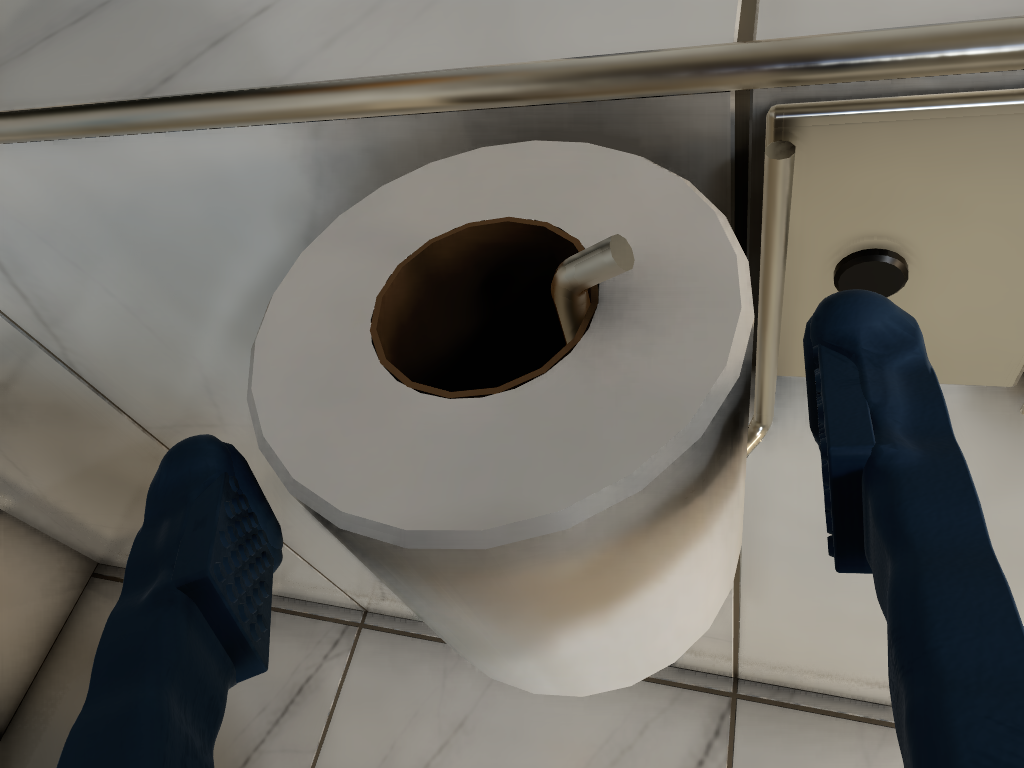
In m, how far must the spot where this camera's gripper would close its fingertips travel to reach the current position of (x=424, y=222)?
0.046

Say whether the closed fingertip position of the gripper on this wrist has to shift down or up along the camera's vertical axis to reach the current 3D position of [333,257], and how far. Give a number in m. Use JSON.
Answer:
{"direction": "up", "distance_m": 0.034}

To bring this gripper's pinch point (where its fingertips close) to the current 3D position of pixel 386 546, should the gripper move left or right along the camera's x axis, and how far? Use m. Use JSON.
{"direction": "left", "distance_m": 0.021}

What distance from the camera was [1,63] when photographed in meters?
0.236

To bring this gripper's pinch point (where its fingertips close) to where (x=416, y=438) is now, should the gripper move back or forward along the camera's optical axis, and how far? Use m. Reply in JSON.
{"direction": "back", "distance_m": 0.020}

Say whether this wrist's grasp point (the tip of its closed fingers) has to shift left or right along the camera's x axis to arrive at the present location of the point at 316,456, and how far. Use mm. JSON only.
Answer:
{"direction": "left", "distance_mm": 33}

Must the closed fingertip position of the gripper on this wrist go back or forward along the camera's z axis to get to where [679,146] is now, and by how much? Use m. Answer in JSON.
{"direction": "forward", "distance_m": 0.026}

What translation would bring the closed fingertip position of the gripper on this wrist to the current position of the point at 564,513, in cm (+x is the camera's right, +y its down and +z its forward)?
(0.6, 1.0, -3.3)

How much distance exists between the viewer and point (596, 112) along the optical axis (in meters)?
0.159

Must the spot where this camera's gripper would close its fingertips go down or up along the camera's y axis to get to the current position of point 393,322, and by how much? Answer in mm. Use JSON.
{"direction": "up", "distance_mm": 20}

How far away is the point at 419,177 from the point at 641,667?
120 millimetres

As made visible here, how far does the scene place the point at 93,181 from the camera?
0.220m

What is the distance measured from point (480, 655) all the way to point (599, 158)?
0.109 metres

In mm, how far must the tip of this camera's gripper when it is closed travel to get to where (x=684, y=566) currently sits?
40

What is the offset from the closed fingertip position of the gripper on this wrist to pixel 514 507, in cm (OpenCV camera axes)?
(-0.1, 0.9, -3.1)

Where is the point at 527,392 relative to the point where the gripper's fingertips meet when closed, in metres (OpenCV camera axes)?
(0.001, -0.007, -0.020)

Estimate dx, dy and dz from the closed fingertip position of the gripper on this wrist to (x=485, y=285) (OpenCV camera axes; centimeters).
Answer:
(-0.7, -2.9, 1.8)

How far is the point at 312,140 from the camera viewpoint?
186mm

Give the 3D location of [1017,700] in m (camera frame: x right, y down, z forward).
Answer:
(0.042, 0.026, 0.060)

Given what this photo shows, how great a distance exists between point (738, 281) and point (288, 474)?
79 millimetres
